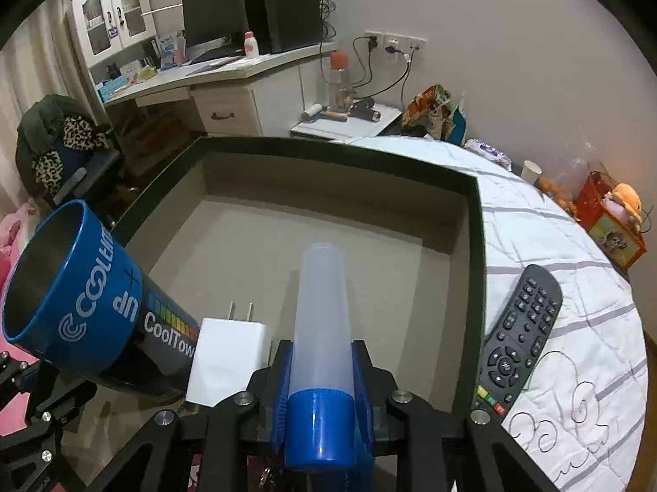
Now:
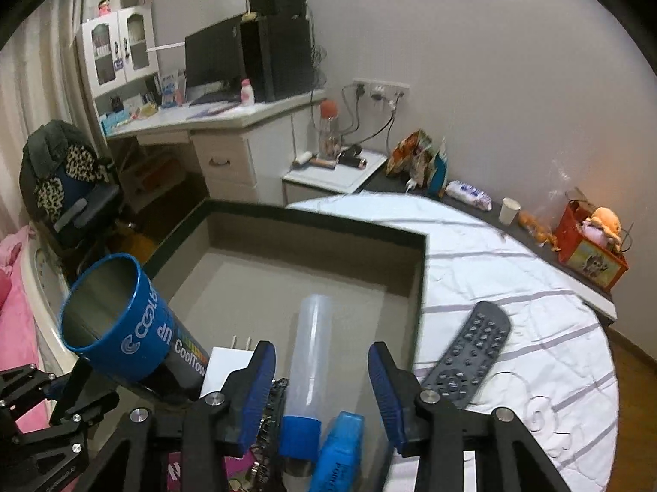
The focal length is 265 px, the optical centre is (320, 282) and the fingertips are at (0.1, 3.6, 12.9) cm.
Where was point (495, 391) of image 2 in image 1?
[546, 373]
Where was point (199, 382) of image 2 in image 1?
[186, 365]
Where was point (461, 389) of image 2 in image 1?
[514, 373]
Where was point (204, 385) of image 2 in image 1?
[194, 369]
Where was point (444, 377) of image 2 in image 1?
[496, 356]
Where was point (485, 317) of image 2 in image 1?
[537, 284]
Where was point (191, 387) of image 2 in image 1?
[176, 373]
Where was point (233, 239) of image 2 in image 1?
[234, 183]
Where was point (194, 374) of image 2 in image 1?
[178, 356]
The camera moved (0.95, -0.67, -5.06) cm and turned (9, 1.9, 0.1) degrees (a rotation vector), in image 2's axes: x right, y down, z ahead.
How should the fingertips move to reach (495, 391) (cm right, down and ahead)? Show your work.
Same point in image 1: (546, 373)
Lens distortion: too large to triangulate
Depth by eye ~ 17.2 cm
Right of the camera ~ 14.6 cm
Down from the camera ~ 9.1 cm
From the fingertips = (right, down, depth) - fingertips = (14.6, 9.1, 17.2) - (0.1, 3.6, 12.9) = (14.5, 5.5, 4.3) cm
If I closed now, would that point be between the fingertips? no
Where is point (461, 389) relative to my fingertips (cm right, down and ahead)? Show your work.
Same point in image 1: (514, 373)
Lens distortion: too large to triangulate
Depth by eye ~ 17.0 cm
Right of the camera ~ 10.8 cm
Down from the camera ~ 8.2 cm
From the fingertips = (right, down, depth) - fingertips = (10.8, 8.2, 17.0) - (0.1, 3.6, 12.9) = (10.7, 4.6, 4.1) cm
If I closed now, would that point be between the fingertips? no
